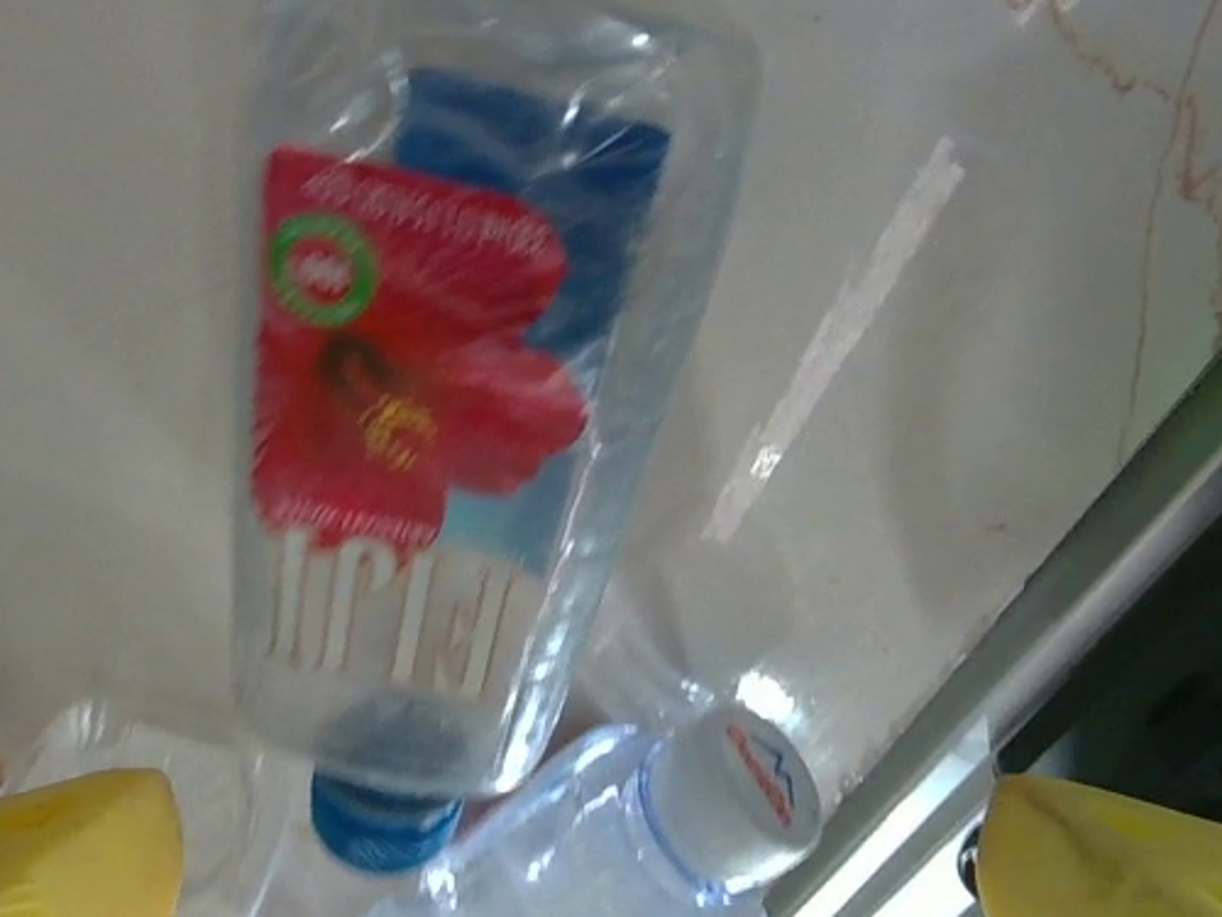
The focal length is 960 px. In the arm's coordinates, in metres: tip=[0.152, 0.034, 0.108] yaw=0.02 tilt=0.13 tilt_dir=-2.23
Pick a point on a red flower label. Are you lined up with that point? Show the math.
Red flower label: pixel (441, 431)
Spot straight below the gripper: (625, 389)
Error right in the image ≈ -0.020 m
Error up in the image ≈ 0.021 m, ignoring height (the point only appears below the landing spot because of the viewpoint)
Image right, in the arm's axes = (cos(yaw), sin(yaw)) = (cos(0.02), sin(0.02)) = (1.000, 0.020)
Image up, in the arm's axes = (-sin(yaw), cos(yaw)) = (-0.020, 1.000)
Move = error right × image right + error up × image up = -0.020 × (1.000, 0.020) + 0.021 × (-0.020, 1.000) = (-0.020, 0.021) m
New position = tip + move = (0.152, 0.034) + (-0.020, 0.021) = (0.132, 0.055) m
Distance to move = √((-0.020)² + 0.021²) = 0.029 m
Lined up (within 0.02 m)? 0.029 ≥ 0.02, so no
